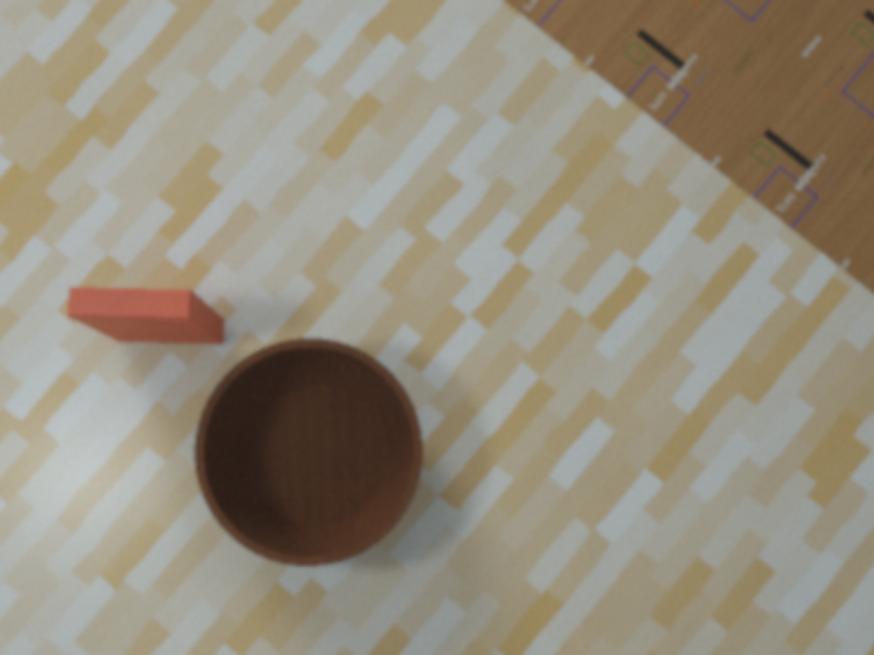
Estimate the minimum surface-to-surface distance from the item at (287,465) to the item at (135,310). about 24mm
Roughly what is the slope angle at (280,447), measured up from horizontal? about 0°
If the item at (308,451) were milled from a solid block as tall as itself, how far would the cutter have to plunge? about 47mm
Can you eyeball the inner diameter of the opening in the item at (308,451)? about 106mm
